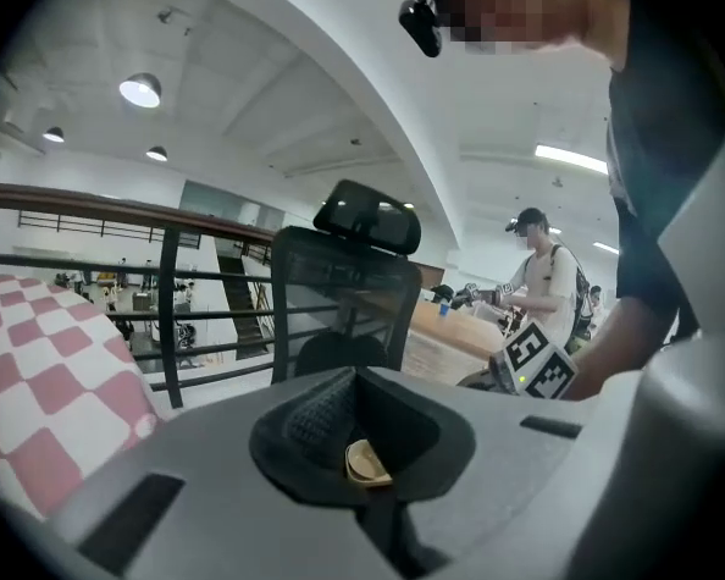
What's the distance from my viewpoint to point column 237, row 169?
roughly 439.2 centimeters

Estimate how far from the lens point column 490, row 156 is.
roughly 247.4 centimeters

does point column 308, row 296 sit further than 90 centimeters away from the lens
no

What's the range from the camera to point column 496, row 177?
roughly 297.1 centimeters

